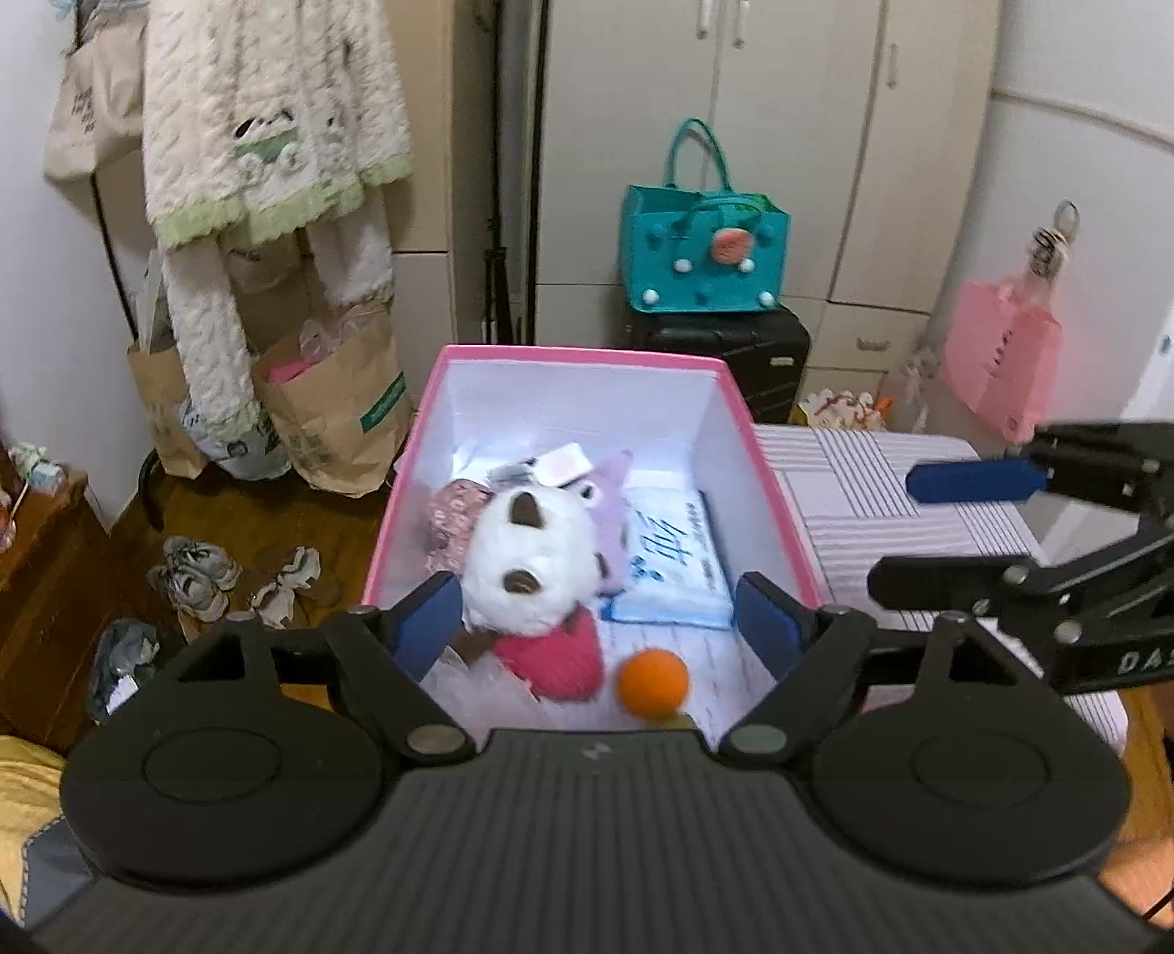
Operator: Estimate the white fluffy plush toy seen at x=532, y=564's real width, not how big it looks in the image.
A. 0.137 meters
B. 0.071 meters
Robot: B
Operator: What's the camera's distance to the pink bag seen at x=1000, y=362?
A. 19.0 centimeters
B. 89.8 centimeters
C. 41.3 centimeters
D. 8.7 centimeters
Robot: B
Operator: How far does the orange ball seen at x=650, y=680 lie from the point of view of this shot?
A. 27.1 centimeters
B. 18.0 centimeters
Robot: A
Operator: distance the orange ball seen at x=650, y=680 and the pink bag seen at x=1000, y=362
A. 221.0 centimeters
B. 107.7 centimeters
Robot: B
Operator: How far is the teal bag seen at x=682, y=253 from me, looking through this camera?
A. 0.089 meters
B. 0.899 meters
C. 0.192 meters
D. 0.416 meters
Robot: B
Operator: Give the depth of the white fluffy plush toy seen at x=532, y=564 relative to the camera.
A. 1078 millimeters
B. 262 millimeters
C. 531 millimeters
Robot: B
